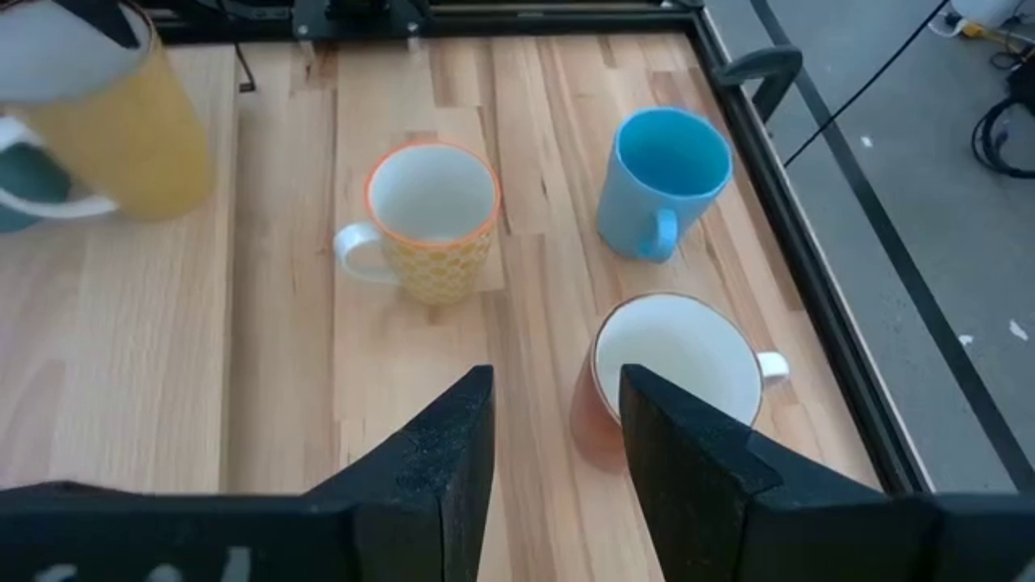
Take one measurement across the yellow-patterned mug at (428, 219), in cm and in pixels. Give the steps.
Actual span ≈ 8.4 cm
Edge pixels: (366, 196), (490, 242)
Span in the image = √((490 - 366)² + (242 - 196)²) = 132 px
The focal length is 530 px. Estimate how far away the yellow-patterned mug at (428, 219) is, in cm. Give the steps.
Distance from the camera = focal length · actual span / span in the image = 530 · 8.4 / 132 = 33.7 cm
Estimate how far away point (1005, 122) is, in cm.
186.0
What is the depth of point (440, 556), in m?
0.059
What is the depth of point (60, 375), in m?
0.323
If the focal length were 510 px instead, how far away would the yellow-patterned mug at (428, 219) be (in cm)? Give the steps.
Distance from the camera = focal length · actual span / span in the image = 510 · 8.4 / 132 = 32.5 cm
